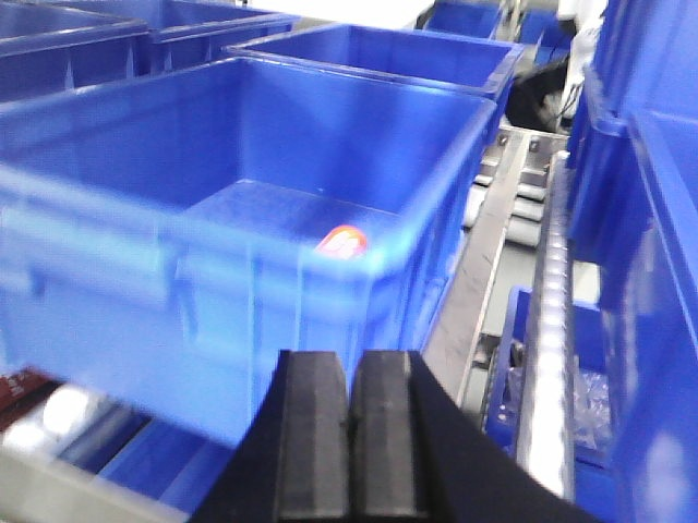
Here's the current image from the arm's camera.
Which of the spot at pixel (388,140) and the spot at pixel (223,331) is at the front, depth-wise?
Answer: spot at pixel (223,331)
Which of the blue bin near (165,274) and the spot at pixel (664,92) is at the front, depth-wise?
Answer: blue bin near (165,274)
Which of the spot at pixel (247,256) and the spot at pixel (233,93) is at the front, depth-wise?
Answer: spot at pixel (247,256)
Which of the spot at pixel (311,167) and the spot at pixel (522,390) is at the front, depth-wise?
Answer: spot at pixel (522,390)
What's the distance between the spot at pixel (311,167) and the blue bin near (165,274)? I need it in inches. Leave out the unit.
Answer: 17.3
